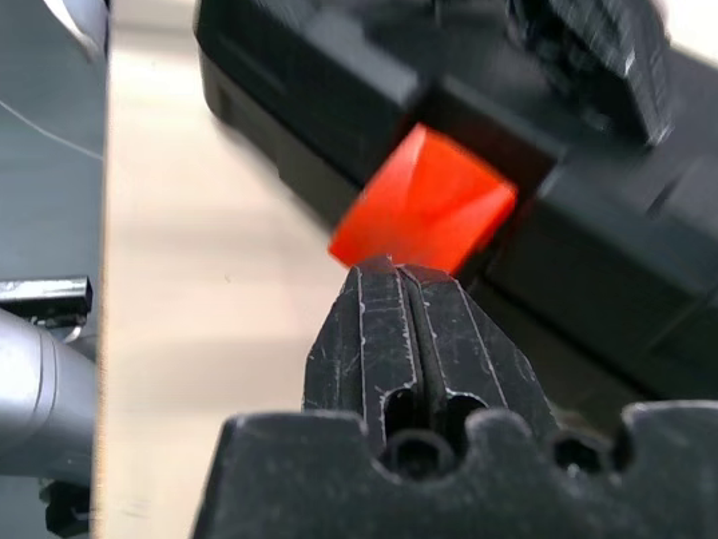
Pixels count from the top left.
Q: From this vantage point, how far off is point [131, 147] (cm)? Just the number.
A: 17.9
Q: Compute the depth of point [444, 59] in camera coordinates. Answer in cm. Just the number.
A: 13.8
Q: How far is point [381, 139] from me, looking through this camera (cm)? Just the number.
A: 13.8
